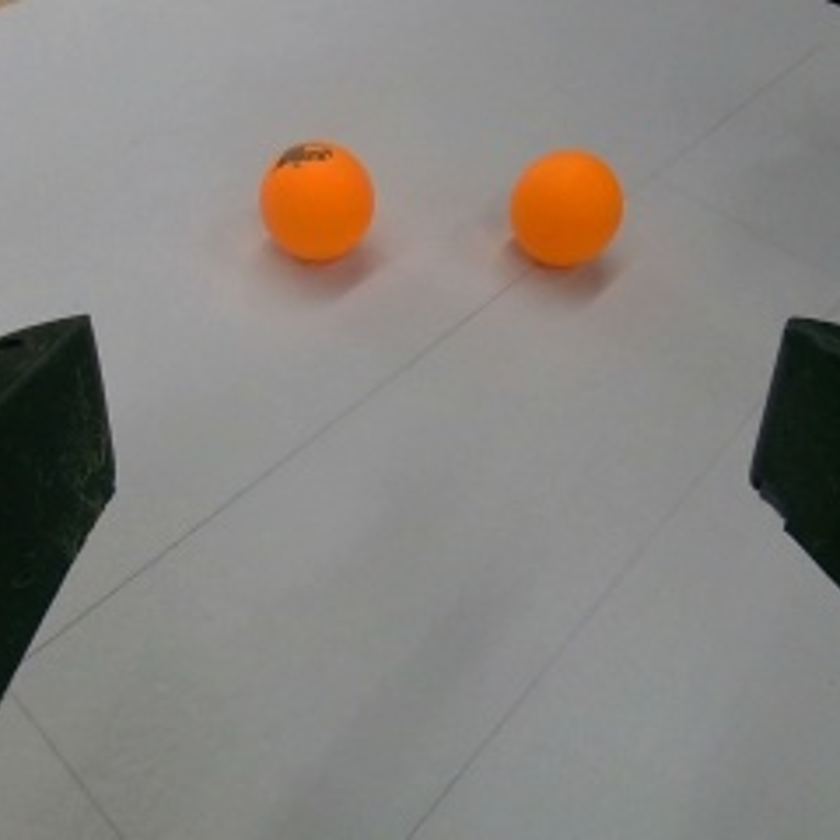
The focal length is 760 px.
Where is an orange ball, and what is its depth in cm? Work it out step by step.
Pixel: (316, 183)
Edges: (276, 161), (355, 240)
Size in the image = sqrt((355 - 276)**2 + (240 - 161)**2) = 112 px
Physical size ~ 3.6 cm
Distance = focal length * physical size / size in the image = 760 * 3.6 / 112 = 24.4 cm
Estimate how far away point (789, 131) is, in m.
0.36
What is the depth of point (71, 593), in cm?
19.1
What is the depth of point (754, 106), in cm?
37.4
